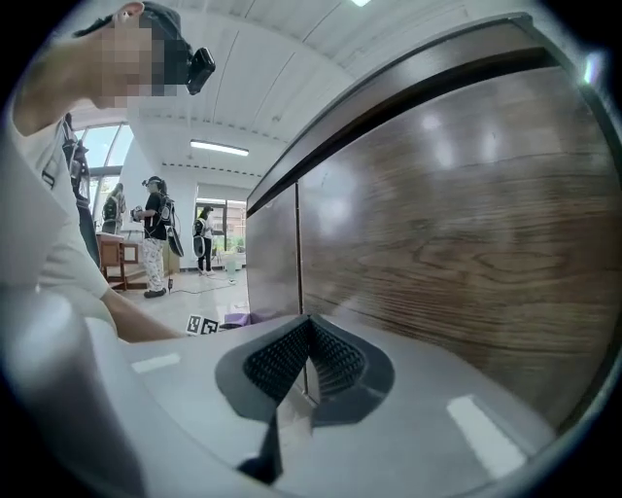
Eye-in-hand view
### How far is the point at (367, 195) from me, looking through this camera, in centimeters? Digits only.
14.4

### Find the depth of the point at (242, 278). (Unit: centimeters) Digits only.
265.5

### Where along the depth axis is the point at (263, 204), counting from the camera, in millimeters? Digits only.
438

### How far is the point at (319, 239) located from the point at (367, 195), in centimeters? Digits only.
9.3

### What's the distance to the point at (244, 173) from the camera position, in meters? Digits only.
4.233

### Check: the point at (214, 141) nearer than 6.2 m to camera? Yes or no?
yes

